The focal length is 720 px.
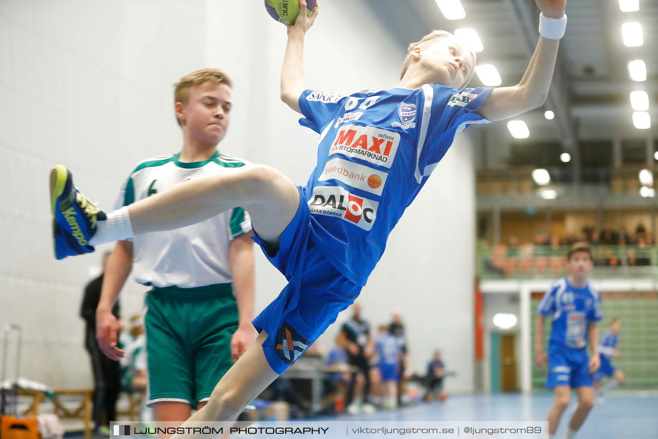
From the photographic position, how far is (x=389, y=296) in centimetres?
1919

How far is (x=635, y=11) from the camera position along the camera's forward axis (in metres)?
17.5

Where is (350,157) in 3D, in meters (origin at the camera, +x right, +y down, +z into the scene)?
(0.08, -0.23, 2.70)

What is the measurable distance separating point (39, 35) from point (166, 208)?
24.9 feet

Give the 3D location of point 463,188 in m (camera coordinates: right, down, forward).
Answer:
(5.17, -1.17, 27.58)

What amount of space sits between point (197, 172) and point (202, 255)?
1.17 feet

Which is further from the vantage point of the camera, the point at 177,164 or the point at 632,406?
the point at 632,406

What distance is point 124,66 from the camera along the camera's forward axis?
998 centimetres

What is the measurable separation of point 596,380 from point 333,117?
14.7 meters

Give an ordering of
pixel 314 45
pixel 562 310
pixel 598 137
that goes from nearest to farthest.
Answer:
pixel 562 310, pixel 314 45, pixel 598 137

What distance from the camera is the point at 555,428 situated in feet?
20.3

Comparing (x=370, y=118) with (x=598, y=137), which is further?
(x=598, y=137)

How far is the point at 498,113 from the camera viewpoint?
2.75 metres

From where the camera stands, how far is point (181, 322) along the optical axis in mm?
2936

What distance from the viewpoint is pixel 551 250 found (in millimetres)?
28891

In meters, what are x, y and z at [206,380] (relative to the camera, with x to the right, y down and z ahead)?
(-0.49, 0.65, 2.89)

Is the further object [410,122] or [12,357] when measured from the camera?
[12,357]

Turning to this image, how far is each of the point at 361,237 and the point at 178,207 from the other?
0.72m

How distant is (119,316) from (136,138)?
10.4ft

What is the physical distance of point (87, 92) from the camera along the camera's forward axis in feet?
31.0

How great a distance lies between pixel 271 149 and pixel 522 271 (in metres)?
18.0

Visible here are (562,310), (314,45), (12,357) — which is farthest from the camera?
(314,45)

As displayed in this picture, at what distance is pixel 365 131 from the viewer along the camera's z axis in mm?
2758
